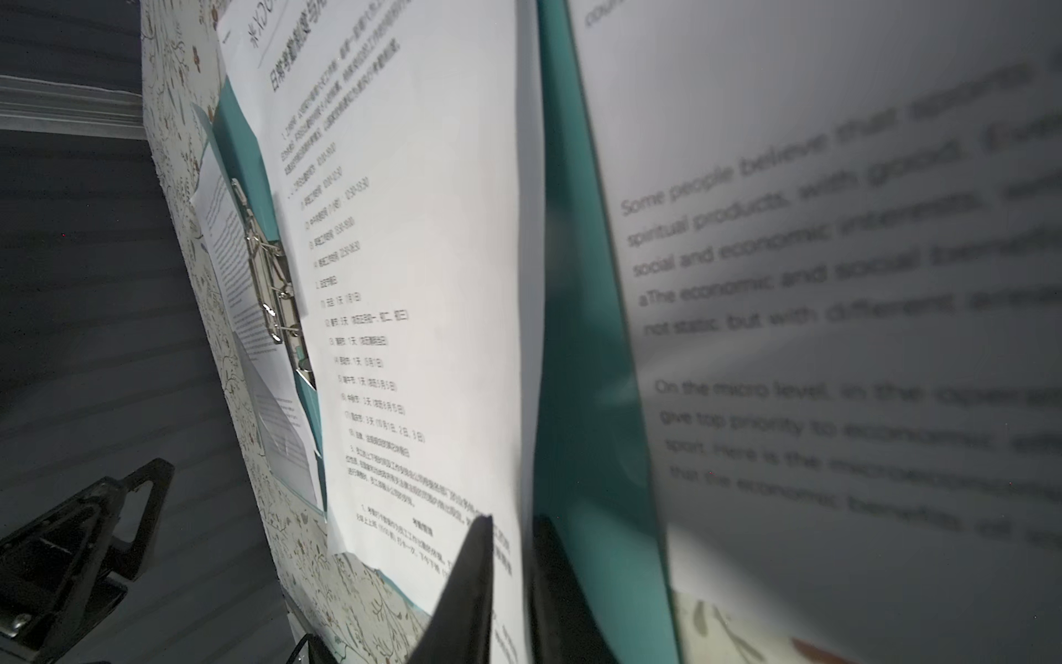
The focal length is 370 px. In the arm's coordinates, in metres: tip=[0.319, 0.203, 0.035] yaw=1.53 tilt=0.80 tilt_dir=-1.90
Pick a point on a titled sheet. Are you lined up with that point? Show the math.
Titled sheet: at (831, 146)
Going straight down, the gripper lands at: (562, 489)
Offset right in the picture: about 0.048 m
Offset up in the picture: about 0.083 m
Picture right, in the arm's axes = (cos(yaw), sin(yaw)) = (cos(1.53), sin(1.53)) = (0.041, 0.999)
Picture up, in the arm's axes = (-sin(yaw), cos(yaw)) = (-0.999, 0.041)
Move = offset right * picture right + offset up * picture up = 0.048 * (0.041, 0.999) + 0.083 * (-0.999, 0.041) = (-0.081, 0.051) m
Goal = tip + move = (0.319, 0.203) + (-0.081, 0.051) = (0.238, 0.254) m
Distance to move = sqrt((-0.081)^2 + 0.051^2) = 0.096 m
Lined up (within 0.02 m)? 0.096 >= 0.02, so no
